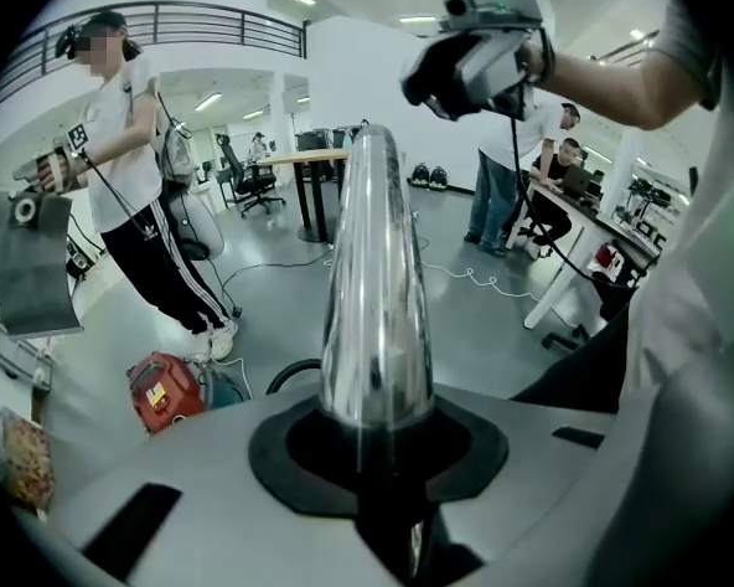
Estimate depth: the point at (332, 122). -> Around 332.1 centimeters
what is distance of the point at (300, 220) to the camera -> Around 207.4 centimeters
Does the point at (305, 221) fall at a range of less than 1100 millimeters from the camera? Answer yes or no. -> No
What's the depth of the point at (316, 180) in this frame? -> Around 133.7 centimeters
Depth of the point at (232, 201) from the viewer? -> Around 294.0 centimeters
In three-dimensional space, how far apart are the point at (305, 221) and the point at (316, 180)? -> Around 62.5 centimeters
